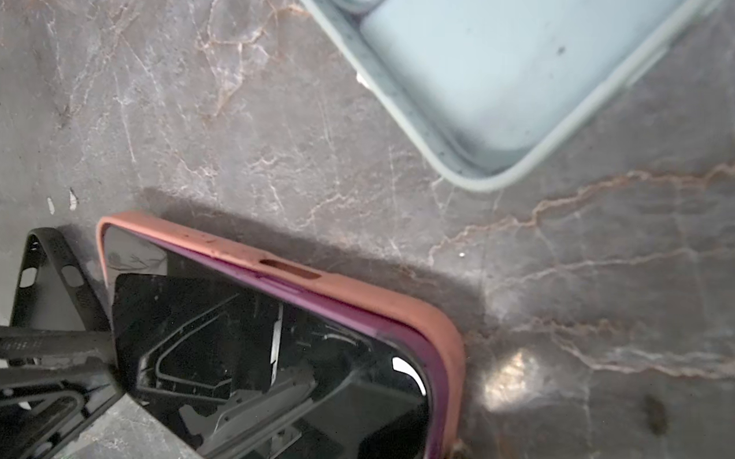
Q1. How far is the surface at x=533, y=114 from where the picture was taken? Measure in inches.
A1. 2.9 inches.

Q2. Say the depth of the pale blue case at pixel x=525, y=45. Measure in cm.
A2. 7.2 centimetres.

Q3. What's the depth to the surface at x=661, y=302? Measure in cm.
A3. 6.5 centimetres.

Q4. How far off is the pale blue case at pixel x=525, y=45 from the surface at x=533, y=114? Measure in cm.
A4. 1.2 centimetres.

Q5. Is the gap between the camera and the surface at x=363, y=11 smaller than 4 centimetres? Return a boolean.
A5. False

